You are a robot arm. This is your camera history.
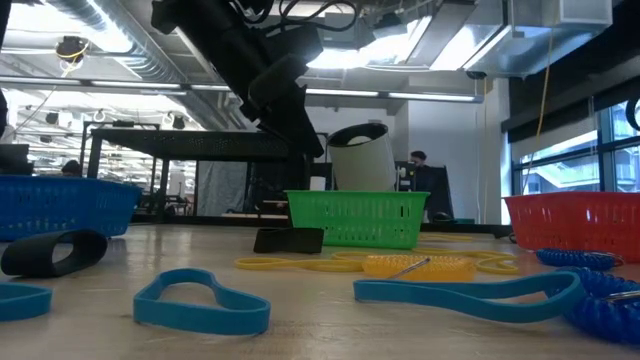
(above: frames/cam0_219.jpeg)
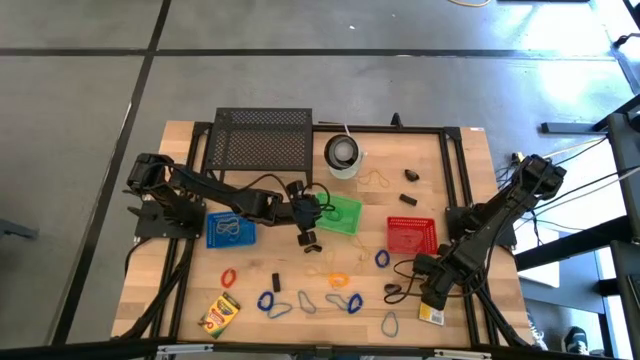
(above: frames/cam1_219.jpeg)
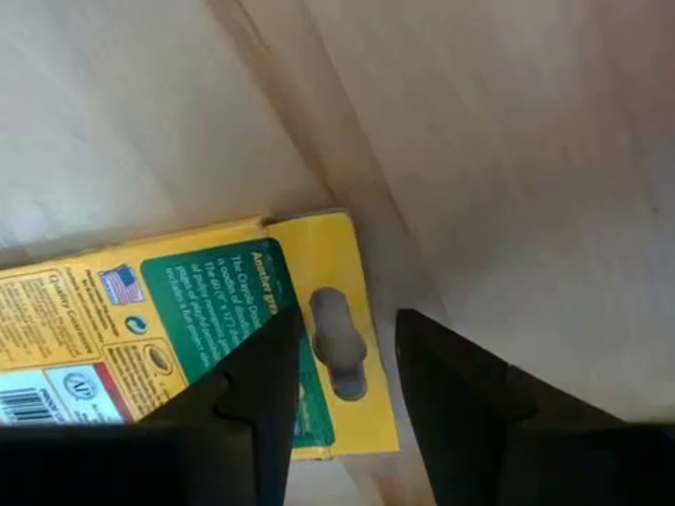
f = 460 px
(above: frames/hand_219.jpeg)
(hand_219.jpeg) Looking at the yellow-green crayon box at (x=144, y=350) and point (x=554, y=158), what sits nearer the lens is point (x=554, y=158).
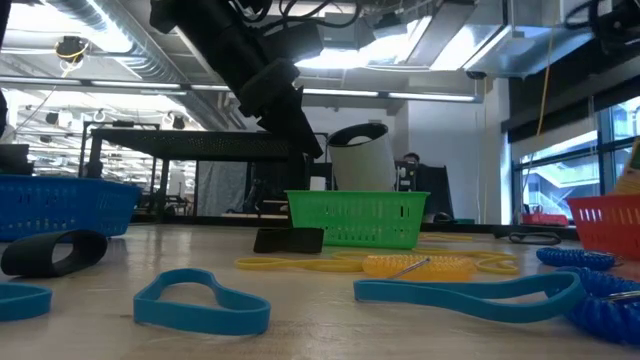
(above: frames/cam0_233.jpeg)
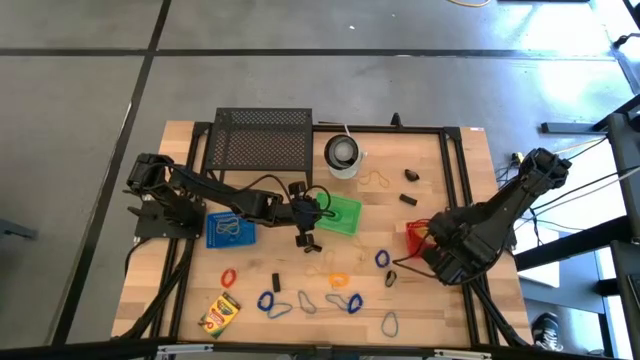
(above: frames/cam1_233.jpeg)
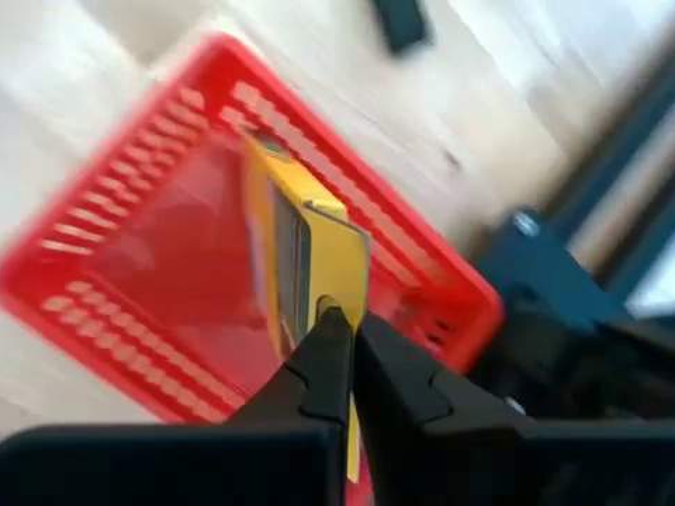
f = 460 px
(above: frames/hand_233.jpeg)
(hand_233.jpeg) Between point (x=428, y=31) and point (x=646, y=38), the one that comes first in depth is point (x=428, y=31).
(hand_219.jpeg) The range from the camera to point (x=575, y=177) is 0.095 m.
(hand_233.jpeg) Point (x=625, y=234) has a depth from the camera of 0.276 m.
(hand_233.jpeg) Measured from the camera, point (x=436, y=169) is 0.243 m away.
